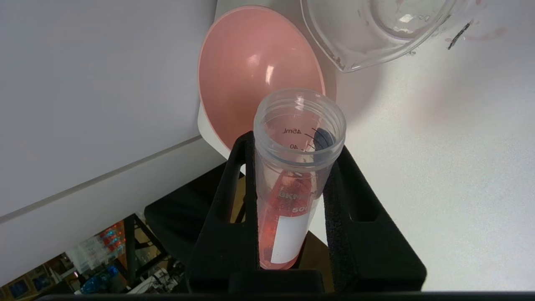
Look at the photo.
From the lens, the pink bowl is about twenty-nine centimetres away.
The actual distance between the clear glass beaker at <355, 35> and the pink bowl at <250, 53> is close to eleven centimetres.
